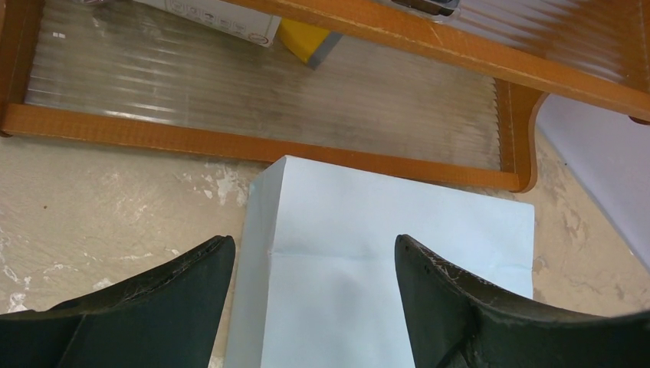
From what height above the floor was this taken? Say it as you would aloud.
twenty-nine centimetres
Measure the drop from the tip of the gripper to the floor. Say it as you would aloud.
fifteen centimetres
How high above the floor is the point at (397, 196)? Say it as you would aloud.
eleven centimetres
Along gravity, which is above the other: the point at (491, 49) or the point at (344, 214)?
the point at (491, 49)
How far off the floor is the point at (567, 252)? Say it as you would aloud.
zero centimetres
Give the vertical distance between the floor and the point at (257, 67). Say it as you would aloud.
zero centimetres
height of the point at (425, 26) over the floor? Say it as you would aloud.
sixteen centimetres
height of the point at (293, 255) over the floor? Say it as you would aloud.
eleven centimetres
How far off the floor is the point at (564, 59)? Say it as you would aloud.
fifteen centimetres
